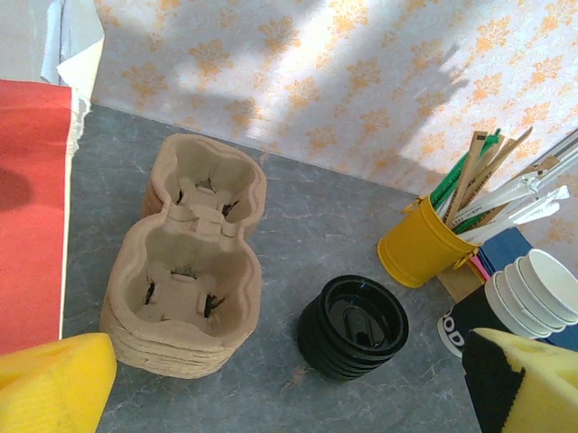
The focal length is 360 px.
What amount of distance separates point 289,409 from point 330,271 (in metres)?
0.186

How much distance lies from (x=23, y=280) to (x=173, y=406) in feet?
0.647

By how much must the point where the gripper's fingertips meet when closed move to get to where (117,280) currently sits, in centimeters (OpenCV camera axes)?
(-10.9, 0.7, 13.6)

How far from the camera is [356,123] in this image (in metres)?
0.594

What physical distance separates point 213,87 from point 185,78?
0.131ft

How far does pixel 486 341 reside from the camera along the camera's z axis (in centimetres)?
8.3

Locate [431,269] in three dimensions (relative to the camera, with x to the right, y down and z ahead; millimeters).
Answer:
(204, 72, 493)

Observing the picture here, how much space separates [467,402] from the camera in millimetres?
436

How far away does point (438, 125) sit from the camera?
63.1 centimetres

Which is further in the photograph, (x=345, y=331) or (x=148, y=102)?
(x=148, y=102)

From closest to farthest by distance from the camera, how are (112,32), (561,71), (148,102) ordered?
(112,32) < (148,102) < (561,71)

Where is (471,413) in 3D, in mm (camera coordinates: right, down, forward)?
(229, 240, 430)

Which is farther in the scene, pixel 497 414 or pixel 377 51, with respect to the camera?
pixel 377 51

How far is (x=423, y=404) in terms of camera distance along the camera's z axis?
1.326ft

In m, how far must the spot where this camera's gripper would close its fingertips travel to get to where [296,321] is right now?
0.311

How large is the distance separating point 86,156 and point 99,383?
37.6 cm

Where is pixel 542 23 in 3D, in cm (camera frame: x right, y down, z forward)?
(37.4, -28.1, 51.1)

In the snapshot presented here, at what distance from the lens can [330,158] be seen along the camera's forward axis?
0.645 m

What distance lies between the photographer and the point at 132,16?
1.361 feet

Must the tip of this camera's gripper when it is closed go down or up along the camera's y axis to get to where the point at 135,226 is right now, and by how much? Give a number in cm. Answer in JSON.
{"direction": "up", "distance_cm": 2.8}

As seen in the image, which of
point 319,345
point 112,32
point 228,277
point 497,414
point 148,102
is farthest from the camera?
point 148,102

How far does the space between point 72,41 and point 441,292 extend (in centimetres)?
57.0

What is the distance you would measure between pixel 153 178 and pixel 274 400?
22.9cm

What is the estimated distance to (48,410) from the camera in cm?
7.0

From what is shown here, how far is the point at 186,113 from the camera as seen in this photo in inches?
20.61

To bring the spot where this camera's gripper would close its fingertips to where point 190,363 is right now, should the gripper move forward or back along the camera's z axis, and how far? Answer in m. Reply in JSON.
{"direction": "forward", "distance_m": 0.152}

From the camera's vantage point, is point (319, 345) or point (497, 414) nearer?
point (497, 414)
